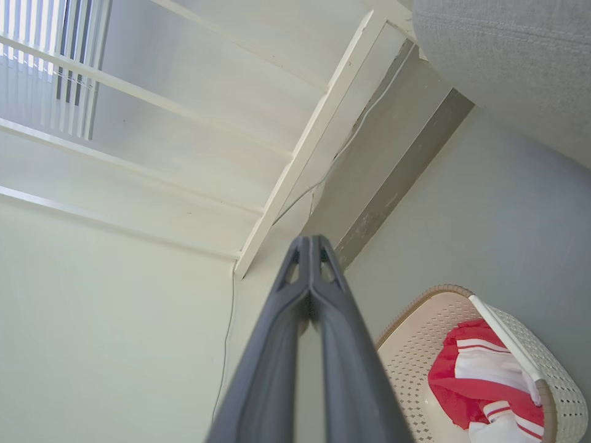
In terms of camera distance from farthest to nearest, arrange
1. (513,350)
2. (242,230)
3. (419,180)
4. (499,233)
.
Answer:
1. (242,230)
2. (419,180)
3. (499,233)
4. (513,350)

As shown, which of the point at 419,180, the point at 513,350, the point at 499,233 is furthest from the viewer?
the point at 419,180

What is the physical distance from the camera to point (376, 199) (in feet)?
2.447

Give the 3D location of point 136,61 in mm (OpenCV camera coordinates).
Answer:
(-436, -443, 823)

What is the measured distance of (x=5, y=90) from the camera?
78.4cm

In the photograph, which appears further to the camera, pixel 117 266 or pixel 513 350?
pixel 117 266

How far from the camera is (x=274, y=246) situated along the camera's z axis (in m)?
1.107

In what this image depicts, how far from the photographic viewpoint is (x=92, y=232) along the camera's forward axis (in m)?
0.878

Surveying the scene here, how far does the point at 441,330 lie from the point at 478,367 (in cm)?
7.5

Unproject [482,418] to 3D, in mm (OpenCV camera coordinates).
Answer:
(244, 256, 380)

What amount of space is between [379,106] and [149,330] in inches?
37.23

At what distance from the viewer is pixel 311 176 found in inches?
42.76

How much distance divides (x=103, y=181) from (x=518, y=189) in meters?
1.034

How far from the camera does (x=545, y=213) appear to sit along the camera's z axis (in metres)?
0.449

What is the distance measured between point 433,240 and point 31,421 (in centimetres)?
109.6

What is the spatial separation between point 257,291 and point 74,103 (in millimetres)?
785

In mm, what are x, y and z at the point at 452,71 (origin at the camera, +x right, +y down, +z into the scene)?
(186, -178, 350)

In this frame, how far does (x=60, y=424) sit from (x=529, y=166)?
1.243 metres

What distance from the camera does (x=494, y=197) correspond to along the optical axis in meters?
0.533

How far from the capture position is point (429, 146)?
674 millimetres

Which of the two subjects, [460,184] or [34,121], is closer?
[460,184]

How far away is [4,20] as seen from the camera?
655mm

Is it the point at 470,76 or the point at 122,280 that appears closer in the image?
the point at 470,76
